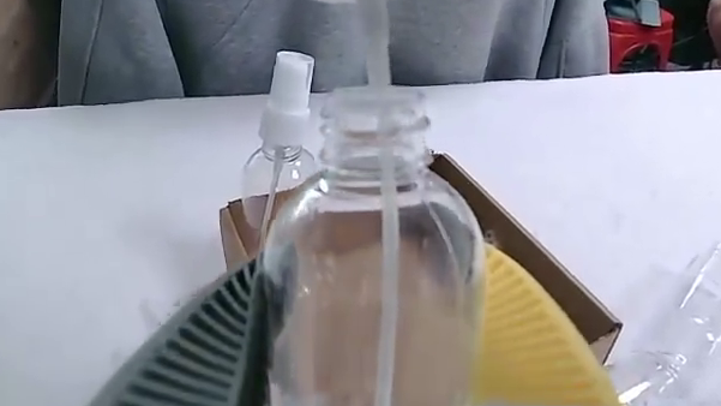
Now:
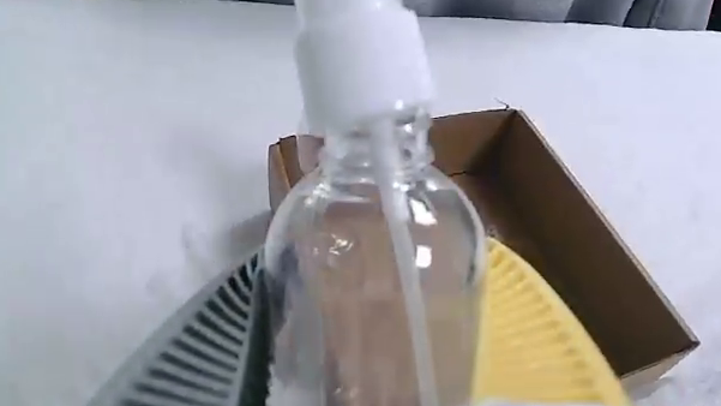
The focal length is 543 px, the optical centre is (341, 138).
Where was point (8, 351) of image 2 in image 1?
out of view
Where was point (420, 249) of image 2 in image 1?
moved
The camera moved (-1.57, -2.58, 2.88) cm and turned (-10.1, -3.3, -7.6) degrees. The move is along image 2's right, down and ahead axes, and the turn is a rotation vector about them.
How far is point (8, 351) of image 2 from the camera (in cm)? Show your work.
Same point in image 1: out of view, so can't triangulate
Depth ≈ 24.6 cm
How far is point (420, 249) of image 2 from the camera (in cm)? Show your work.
Same point in image 1: it moved, so can't triangulate
Depth ≈ 8.5 cm
